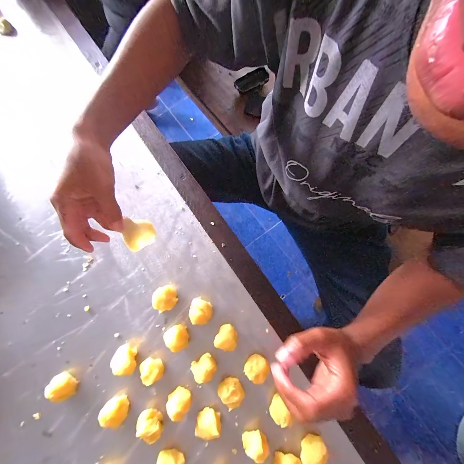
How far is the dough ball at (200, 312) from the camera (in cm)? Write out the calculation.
Endpoints: (200, 297), (200, 325)
Physical span ≈ 4.1 cm
Span in the image = 325 - 297 = 28 px
Focal length ≈ 210 px
Distance = focal length · physical span / span in the image = 210 · 4.1 / 28 = 30.7 cm
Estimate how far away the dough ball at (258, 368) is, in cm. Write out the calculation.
Endpoints: (256, 353), (256, 384)
Physical span ≈ 4.3 cm
Span in the image = 384 - 353 = 31 px
Distance = focal length · physical span / span in the image = 210 · 4.3 / 31 = 29.1 cm
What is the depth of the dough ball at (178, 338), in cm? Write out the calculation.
Endpoints: (176, 324), (175, 352)
Physical span ≈ 4.0 cm
Span in the image = √((176 - 175)² + (352 - 324)²) = 28 px
Distance = focal length · physical span / span in the image = 210 · 4.0 / 28 = 30.0 cm
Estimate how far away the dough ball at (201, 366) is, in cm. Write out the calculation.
Endpoints: (193, 376), (215, 362)
Physical span ≈ 3.7 cm
Span in the image = √((215 - 193)² + (376 - 362)²) = 26 px
Distance = focal length · physical span / span in the image = 210 · 3.7 / 26 = 29.9 cm
